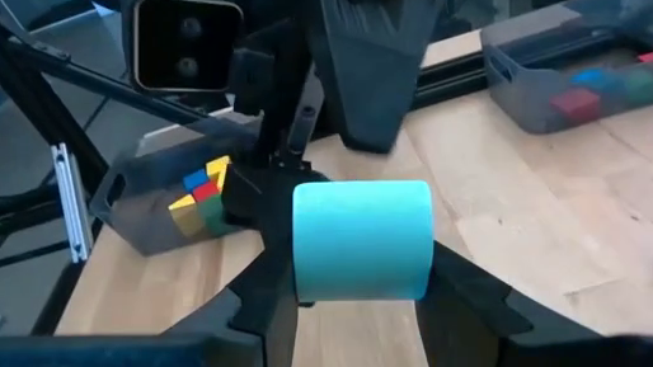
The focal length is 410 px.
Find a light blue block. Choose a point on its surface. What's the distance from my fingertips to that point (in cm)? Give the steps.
Where the fingertips would meet: at (356, 252), depth ≈ 10.9 cm
Light blue block: at (361, 221), depth ≈ 8.6 cm
Forward = object depth - fingertip depth = 8.6 - 10.9 = -2.3 cm
Right of the fingertips ≈ -0.1 cm
Down from the fingertips ≈ -1.0 cm
Straight-line distance = √(forward² + right² + down²) = √((-2.3)² + (-0.1)² + (-1.0)²) = 2.5 cm
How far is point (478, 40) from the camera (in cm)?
62.5
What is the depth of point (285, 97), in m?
0.18
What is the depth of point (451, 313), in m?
0.08
